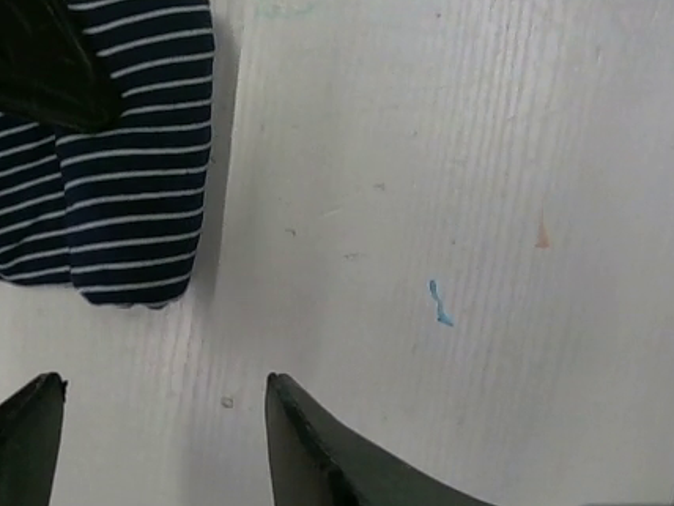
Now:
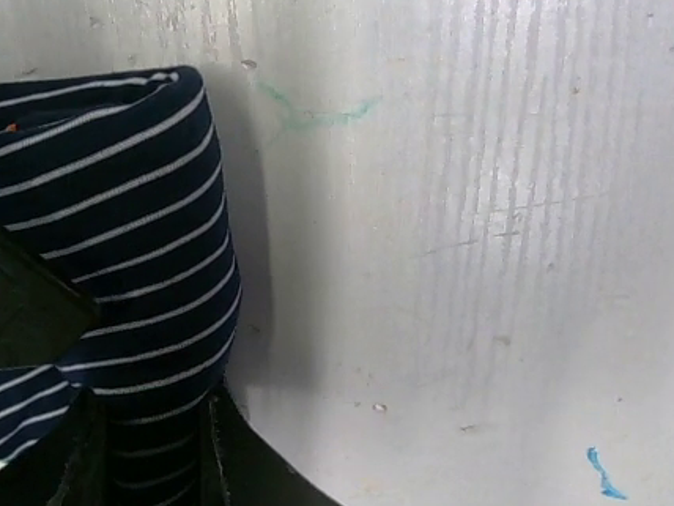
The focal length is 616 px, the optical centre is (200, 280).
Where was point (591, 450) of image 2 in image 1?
[432, 282]
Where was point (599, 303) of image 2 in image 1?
[444, 166]
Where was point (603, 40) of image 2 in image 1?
out of view
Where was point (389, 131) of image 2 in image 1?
[323, 26]
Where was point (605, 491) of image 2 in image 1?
[439, 317]
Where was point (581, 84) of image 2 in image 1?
[443, 12]
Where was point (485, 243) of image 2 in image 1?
[375, 112]
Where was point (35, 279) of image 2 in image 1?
moved
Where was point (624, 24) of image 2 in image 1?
out of view
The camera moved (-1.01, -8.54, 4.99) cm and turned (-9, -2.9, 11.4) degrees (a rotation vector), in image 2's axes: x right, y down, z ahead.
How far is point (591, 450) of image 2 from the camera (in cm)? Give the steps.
Same point in image 1: (432, 282)
Lens distortion: small
Without the rotation = (432, 282) rotated by (9, 2.9, -11.4) degrees = (459, 133)
Parallax in y = 133 - 450 = -317 px
Pixels from centre = 133 - 280 = -147 px
Depth = (focal length * move down - pixels from centre * move ahead) / parallax = (616 * (-8.54) - (-147) * 4.99) / (-317) = (-5260.64 - (-733.53)) / (-317) = -4527.11 / (-317) = 14.3 cm
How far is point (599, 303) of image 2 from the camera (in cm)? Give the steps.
Same point in image 1: (444, 166)
Lens distortion: small
Without the rotation = (444, 166) rotated by (9, 2.9, -11.4) degrees = (454, 5)
Parallax in y = 5 - 303 = -298 px
Pixels from centre = 5 - 280 = -275 px
Depth = (focal length * move down - pixels from centre * move ahead) / parallax = (616 * (-8.54) - (-275) * 4.99) / (-298) = (-5260.64 - (-1372.25)) / (-298) = -3888.39 / (-298) = 13.0 cm
